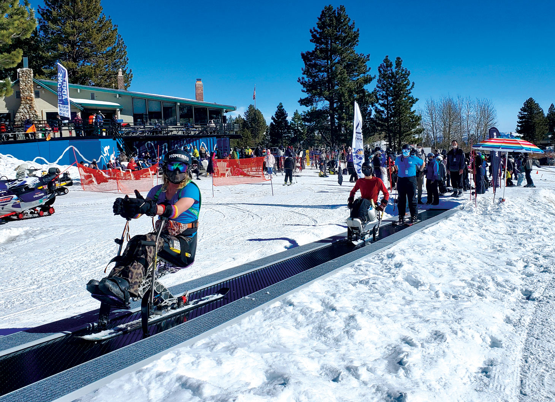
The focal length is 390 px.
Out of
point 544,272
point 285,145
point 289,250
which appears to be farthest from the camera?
point 285,145

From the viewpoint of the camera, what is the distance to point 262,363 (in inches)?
124

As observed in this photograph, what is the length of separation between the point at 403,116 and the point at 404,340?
4217cm

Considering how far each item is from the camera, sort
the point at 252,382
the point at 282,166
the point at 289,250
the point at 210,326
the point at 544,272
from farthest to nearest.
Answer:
the point at 282,166, the point at 289,250, the point at 544,272, the point at 210,326, the point at 252,382

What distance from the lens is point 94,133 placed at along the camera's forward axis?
25.1 meters

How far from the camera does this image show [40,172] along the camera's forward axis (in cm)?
1972

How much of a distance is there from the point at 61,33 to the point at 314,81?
23901 millimetres

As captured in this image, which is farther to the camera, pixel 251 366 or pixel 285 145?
pixel 285 145

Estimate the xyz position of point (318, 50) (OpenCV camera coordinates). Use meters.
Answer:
(3.98, -14.63, 38.41)

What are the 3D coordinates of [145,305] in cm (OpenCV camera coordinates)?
(-117, 93, 350)

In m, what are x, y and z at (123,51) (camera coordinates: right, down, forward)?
(-18.41, -17.89, 47.09)

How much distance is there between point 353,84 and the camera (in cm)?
3844

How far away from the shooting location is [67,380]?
2.89 meters

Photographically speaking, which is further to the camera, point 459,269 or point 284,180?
point 284,180

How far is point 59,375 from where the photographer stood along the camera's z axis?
2992mm

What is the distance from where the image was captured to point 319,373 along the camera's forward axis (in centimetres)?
300

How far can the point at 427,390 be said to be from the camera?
2.74 m

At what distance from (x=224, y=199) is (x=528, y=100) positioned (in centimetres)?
6361

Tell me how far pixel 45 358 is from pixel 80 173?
16463mm

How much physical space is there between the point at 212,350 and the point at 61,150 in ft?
75.9

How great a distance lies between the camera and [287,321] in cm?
398

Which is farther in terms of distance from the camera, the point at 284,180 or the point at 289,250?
the point at 284,180

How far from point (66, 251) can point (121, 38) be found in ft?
155
